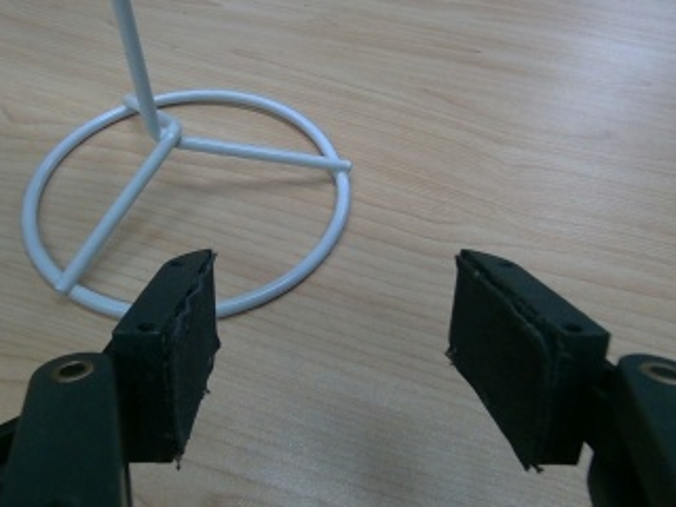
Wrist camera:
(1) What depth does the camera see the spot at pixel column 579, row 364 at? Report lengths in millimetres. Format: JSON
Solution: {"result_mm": 73}
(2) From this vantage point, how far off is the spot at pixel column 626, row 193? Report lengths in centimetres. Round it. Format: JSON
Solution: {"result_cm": 21}
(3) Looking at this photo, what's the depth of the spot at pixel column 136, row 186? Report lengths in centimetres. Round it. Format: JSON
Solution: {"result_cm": 16}
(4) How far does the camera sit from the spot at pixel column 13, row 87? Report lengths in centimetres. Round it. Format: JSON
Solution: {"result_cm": 23}
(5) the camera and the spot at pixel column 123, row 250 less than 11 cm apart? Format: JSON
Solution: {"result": false}
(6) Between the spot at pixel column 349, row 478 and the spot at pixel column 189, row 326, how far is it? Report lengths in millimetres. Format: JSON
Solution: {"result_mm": 76}
